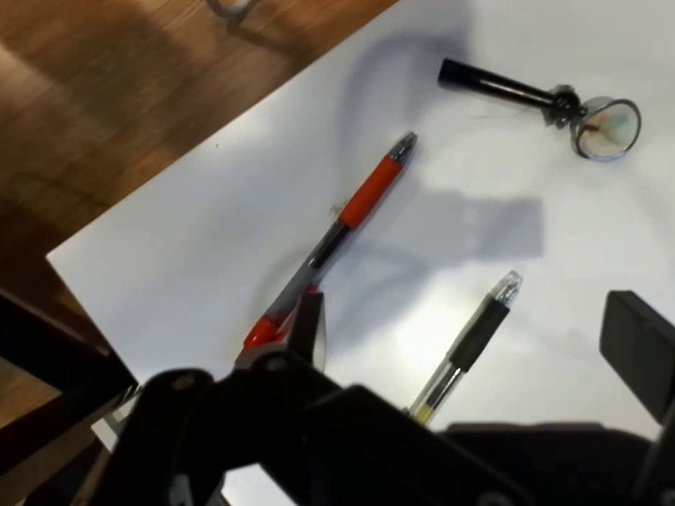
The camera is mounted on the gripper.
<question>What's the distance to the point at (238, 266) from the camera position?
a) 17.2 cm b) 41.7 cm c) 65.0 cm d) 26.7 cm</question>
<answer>d) 26.7 cm</answer>
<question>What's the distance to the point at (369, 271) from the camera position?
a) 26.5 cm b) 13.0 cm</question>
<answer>a) 26.5 cm</answer>
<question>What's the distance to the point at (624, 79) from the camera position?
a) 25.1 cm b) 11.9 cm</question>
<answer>a) 25.1 cm</answer>
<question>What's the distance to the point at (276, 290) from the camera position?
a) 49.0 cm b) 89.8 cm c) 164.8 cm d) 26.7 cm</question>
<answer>d) 26.7 cm</answer>
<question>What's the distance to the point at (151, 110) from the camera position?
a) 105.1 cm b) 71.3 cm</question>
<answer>a) 105.1 cm</answer>
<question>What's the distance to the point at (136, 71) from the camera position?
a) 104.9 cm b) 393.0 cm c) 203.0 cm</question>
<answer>a) 104.9 cm</answer>
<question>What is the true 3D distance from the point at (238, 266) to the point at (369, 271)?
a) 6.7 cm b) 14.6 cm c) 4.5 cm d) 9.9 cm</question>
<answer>a) 6.7 cm</answer>
